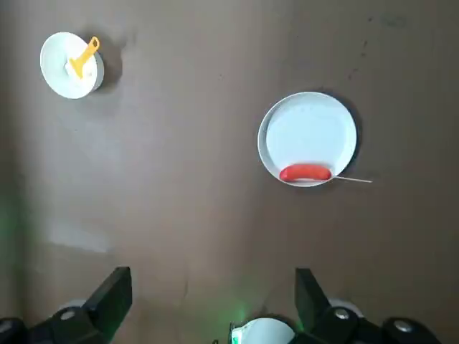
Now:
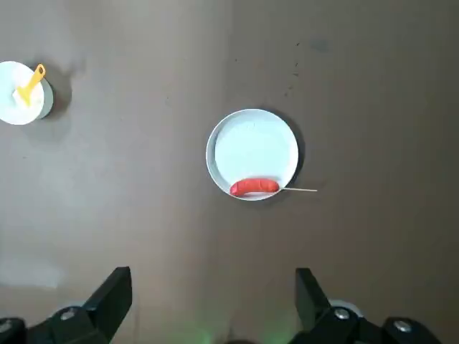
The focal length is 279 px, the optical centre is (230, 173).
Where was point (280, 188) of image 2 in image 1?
[332, 176]
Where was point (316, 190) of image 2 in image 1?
[370, 182]
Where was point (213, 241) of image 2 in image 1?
[257, 223]
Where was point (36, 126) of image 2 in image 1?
[88, 99]
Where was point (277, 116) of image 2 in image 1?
[338, 100]
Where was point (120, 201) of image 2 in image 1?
[167, 177]
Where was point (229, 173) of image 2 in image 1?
[279, 157]
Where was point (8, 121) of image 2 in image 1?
[61, 94]
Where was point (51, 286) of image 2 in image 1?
[100, 251]
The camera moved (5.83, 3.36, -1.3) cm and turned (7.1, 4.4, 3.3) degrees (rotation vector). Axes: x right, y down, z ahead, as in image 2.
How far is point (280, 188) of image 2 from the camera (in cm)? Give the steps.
In image 1: (332, 176)
Lens distortion: small
Without the rotation = (332, 176) rotated by (-7.1, -4.4, -3.3) degrees = (310, 205)
Shift in x = 310 - 280 = 30 px
Pixels from centre = 310 - 230 = 80 px
Depth = (focal length · move right - pixels from centre · move ahead) / shift = (279 · 5.83 - 80 · (-1.3)) / 30 = (1626.57 - (-104)) / 30 = 1730.57 / 30 = 57.7 cm
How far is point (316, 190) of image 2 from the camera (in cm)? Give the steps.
In image 1: (370, 182)
Lens distortion: small
Without the rotation = (370, 182) rotated by (-7.1, -4.4, -3.3) degrees = (347, 209)
Shift in x = 347 - 316 = 31 px
Pixels from centre = 347 - 230 = 117 px
Depth = (focal length · move right - pixels from centre · move ahead) / shift = (279 · 5.83 - 117 · (-1.3)) / 31 = (1626.57 - (-152.1)) / 31 = 1778.67 / 31 = 57.4 cm
